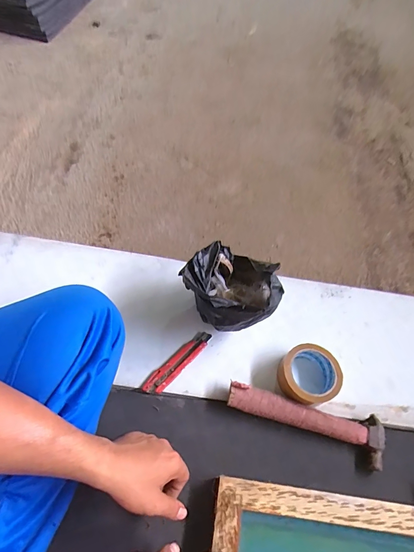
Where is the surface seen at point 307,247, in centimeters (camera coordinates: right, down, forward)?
(23.3, -6.7, 75.0)

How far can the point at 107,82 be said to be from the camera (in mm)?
1035

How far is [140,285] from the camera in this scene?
658mm

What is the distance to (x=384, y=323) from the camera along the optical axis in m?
0.659

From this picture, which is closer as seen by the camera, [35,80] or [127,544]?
[127,544]

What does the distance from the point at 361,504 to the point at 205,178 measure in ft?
2.333

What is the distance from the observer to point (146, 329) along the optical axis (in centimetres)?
61.4

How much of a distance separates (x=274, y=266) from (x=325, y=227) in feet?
1.053

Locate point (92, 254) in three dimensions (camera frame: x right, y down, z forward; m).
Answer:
(-0.239, -0.045, 0.680)

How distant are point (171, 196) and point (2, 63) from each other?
680 mm

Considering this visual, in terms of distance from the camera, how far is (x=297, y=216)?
0.781 m

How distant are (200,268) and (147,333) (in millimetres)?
169

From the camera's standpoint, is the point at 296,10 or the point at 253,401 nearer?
the point at 253,401

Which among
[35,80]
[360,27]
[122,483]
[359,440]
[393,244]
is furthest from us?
[360,27]

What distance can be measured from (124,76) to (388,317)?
1010mm

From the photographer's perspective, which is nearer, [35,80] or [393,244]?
[393,244]

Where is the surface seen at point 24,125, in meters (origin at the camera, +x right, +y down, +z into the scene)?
(-0.497, -0.412, 0.888)

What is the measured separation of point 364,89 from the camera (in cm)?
106.1

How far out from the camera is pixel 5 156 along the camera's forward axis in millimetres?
806

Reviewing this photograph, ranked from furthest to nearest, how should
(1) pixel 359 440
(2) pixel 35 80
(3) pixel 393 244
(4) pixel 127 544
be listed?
(2) pixel 35 80, (3) pixel 393 244, (1) pixel 359 440, (4) pixel 127 544

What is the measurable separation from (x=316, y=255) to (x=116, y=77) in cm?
83.9

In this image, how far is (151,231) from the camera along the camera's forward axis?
2.435 ft

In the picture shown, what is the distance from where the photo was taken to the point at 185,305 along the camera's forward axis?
2.079 ft
